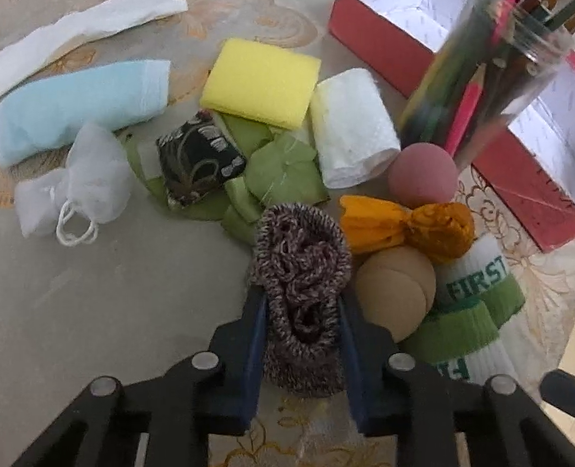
<question>Camera distance of the spot at pixel x=297, y=338? I need it in inches. Number only.</question>
<answer>4.5</answer>
<question>In this image, is the spot at pixel x=386, y=457 over 14 inches away from the camera? (Y/N)</question>
<answer>N</answer>
<question>what is distance of the spot at pixel x=548, y=88 to the camera
I need it in inches. Number only.</question>
<answer>10.1</answer>
<question>Checking: how far is the spot at pixel x=49, y=269 from my camera right now? I need it in inches. Number only.</question>
<answer>6.0</answer>
<question>From this vantage point, how far off is the spot at pixel x=98, y=284? I need it in inches. Number only.</question>
<answer>6.1</answer>
<question>How far is the spot at pixel x=98, y=301 from me, looking through this camera? I need it in inches. Number only.</question>
<answer>6.0</answer>
